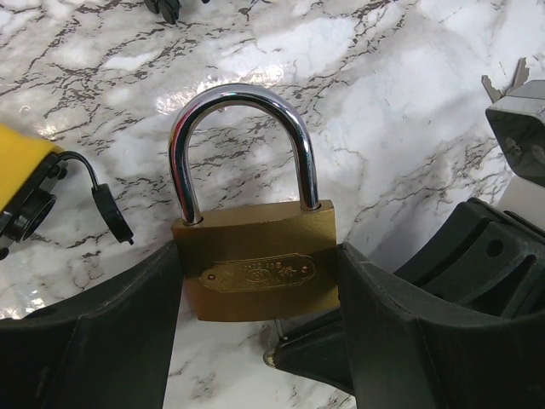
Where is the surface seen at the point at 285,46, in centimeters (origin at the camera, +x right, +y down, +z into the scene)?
(0.5, -7.7, 15.9)

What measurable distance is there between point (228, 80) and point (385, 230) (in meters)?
0.13

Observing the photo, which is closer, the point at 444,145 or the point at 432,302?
the point at 432,302

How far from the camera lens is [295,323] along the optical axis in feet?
0.58

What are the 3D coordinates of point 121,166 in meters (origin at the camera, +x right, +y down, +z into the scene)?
(-0.064, -0.017, 0.138)

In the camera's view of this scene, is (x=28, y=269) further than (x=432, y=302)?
Yes

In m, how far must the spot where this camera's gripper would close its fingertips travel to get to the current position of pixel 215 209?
0.03

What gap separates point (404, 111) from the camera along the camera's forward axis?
0.641 ft

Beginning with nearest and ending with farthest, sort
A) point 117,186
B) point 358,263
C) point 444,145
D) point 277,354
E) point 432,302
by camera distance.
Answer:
1. point 432,302
2. point 358,263
3. point 117,186
4. point 277,354
5. point 444,145

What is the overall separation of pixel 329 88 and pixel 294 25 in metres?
0.03

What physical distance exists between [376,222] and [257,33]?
0.12m

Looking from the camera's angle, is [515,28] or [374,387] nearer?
[374,387]

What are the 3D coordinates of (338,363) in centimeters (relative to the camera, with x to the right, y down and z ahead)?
(3.1, 7.5, 16.1)

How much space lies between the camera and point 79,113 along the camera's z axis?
0.13 m

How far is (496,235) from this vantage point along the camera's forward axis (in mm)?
135

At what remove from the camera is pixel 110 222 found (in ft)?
0.38

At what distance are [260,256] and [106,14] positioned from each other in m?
0.11

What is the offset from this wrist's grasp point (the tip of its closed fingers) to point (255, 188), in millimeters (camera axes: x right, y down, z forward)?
(-3, -28, 15)

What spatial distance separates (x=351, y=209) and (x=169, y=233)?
0.329 ft

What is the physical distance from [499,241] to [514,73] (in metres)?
0.17

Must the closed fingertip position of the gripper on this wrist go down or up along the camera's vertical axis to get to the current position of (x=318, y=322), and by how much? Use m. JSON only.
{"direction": "down", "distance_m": 0.039}

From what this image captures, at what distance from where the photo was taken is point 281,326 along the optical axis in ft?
0.59

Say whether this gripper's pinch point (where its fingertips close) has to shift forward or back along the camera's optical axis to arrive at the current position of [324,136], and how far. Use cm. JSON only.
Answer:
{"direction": "forward", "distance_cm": 2.6}

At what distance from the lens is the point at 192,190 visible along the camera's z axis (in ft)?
0.43

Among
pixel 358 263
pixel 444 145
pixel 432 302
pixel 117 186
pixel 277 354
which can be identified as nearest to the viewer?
pixel 432 302

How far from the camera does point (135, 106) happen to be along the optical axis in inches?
5.36

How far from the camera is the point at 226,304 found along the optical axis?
145 mm
